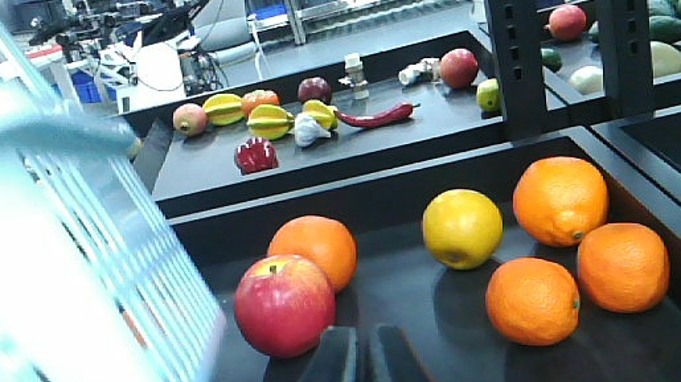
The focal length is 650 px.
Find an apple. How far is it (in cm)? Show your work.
Location: (284, 302)
Opposite edges: (262, 260), (307, 351)
Span in pixels = √((307 − 262)² + (351 − 260)²) = 102 px
True span ≈ 9.6 cm
Depth = focal length × true span / span in pixels = 650 × 9.6 / 102 = 61.2 cm
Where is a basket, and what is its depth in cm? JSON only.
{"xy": [82, 324], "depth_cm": 26.9}
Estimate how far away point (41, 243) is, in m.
0.257
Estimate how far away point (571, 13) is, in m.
1.451
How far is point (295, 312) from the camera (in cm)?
59.1
